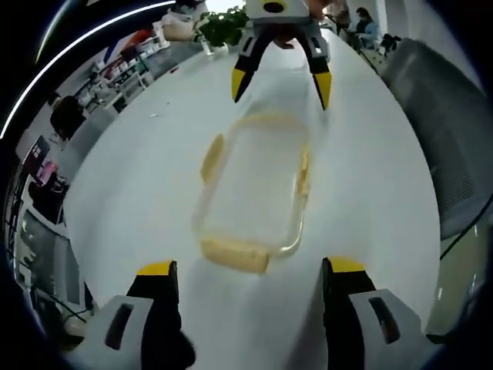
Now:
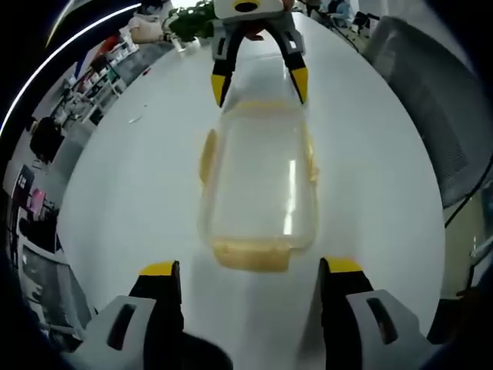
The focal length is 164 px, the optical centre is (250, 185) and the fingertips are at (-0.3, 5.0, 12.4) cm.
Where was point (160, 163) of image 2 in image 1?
[170, 159]
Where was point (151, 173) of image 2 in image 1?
[160, 168]
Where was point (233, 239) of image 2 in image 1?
[220, 236]
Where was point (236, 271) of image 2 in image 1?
[219, 267]
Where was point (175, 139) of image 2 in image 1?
[187, 140]
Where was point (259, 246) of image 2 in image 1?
[241, 247]
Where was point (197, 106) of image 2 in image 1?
[214, 111]
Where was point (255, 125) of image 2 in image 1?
[264, 136]
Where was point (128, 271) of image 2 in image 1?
[123, 257]
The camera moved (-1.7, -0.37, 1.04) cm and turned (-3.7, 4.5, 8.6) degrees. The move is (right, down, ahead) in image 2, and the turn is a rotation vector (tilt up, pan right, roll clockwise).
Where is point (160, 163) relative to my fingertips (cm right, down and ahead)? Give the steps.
Same point in image 1: (170, 159)
Lens distortion: too large to triangulate
Depth by eye ~ 22.0 cm
Right of the camera ~ -13.7 cm
Down from the camera ~ -3.5 cm
From the fingertips = (right, down, depth) - fingertips = (-13.7, -3.5, 22.0) - (-0.3, 5.0, 12.4) = (-13.4, -8.5, 9.6) cm
Would closing now pinch that exact spot? no
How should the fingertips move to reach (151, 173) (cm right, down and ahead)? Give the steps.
Same point in image 1: (160, 168)
Lens distortion: too large to triangulate
Depth by eye ~ 21.5 cm
Right of the camera ~ -15.1 cm
Down from the camera ~ -1.8 cm
From the fingertips = (right, down, depth) - fingertips = (-15.1, -1.8, 21.5) - (-0.3, 5.0, 12.4) = (-14.8, -6.8, 9.1) cm
Would closing now pinch that exact spot? no
